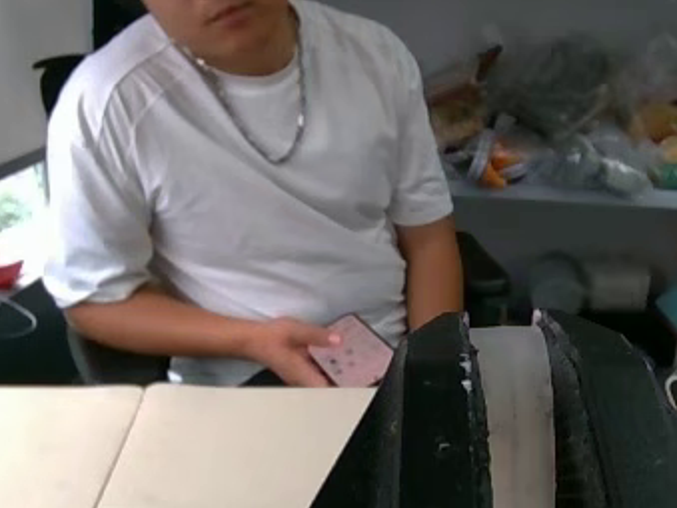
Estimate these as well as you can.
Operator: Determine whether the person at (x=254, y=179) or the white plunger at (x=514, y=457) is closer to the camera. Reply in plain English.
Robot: Out of the person at (x=254, y=179) and the white plunger at (x=514, y=457), closest to the camera is the white plunger.
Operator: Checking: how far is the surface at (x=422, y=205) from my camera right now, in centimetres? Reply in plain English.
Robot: From where the picture was taken, the surface at (x=422, y=205) is about 102.4 cm away.
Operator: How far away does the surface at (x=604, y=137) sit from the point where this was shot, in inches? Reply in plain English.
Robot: From the viewpoint of this photo, the surface at (x=604, y=137) is 61.4 in away.
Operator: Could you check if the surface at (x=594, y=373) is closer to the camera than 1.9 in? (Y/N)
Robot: N
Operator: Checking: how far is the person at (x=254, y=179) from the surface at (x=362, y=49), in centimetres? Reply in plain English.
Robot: The surface at (x=362, y=49) lies at a distance from the person at (x=254, y=179) of about 19.7 cm.
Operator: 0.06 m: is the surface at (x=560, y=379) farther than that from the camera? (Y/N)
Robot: Y
